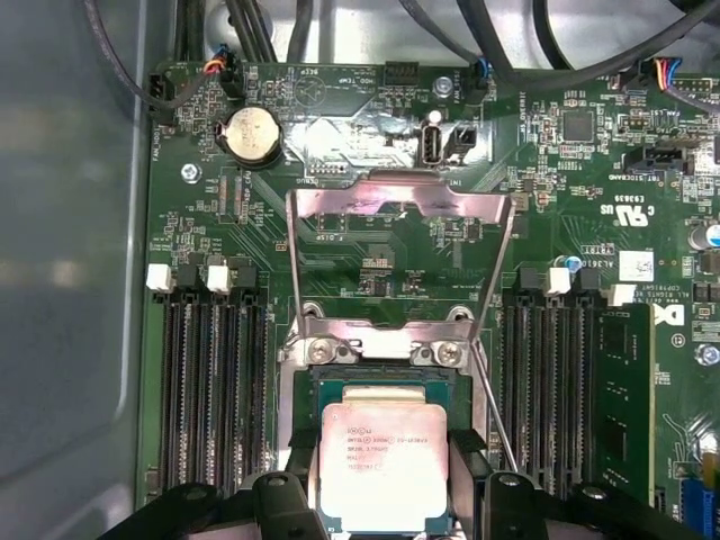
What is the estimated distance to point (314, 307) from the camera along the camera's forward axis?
167 mm

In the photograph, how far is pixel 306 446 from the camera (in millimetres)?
133

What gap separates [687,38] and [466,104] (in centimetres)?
10.3

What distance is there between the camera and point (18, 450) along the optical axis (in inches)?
4.38

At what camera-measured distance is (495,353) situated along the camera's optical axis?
0.543 ft

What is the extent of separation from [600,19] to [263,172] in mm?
155

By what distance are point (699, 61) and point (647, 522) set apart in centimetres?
18.8

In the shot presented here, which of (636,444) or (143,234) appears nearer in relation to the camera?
(636,444)

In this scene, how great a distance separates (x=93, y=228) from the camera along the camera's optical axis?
5.53 inches

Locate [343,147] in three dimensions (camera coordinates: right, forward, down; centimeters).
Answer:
(-0.6, 17.0, -4.9)

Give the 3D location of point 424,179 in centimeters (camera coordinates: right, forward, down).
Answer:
(2.4, 16.8, -3.6)

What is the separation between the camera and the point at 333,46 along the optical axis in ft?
0.612

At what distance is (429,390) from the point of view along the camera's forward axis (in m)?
0.155

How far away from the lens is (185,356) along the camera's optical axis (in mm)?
164

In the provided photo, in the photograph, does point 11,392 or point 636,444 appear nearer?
point 11,392

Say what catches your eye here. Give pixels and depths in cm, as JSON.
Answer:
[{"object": "motherboard socket", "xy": [358, 370], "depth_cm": 16.0}, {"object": "cpu", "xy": [383, 466], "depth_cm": 14.7}]

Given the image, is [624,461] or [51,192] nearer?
[51,192]

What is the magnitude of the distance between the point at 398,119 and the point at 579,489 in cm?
13.4
